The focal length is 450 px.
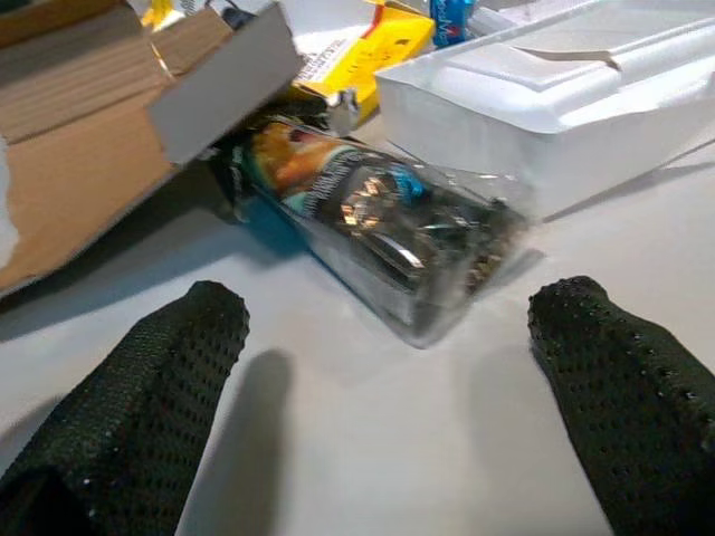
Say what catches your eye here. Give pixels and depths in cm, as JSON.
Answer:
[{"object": "crumpled snack wrapper", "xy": [380, 212], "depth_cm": 11.8}]

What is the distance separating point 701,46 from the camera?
0.160 m

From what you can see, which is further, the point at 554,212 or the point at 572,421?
the point at 554,212

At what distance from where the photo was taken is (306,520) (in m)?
0.092

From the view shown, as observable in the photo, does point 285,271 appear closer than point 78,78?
Yes

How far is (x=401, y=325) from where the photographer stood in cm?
11.9

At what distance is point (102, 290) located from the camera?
0.164 m

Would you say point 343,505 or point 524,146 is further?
point 524,146

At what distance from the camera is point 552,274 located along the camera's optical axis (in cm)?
12.7

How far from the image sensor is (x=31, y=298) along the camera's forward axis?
17.0 centimetres

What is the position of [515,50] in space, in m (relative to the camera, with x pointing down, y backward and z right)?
(-0.088, -0.187, 0.067)

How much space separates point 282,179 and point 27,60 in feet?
0.687

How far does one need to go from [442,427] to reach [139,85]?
0.846ft

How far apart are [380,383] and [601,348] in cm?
5.3

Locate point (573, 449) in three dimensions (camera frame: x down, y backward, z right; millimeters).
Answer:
(37, -89, 43)

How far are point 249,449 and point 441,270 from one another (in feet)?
0.203

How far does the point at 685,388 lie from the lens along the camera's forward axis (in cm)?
6.1

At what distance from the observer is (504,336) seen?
0.114 metres
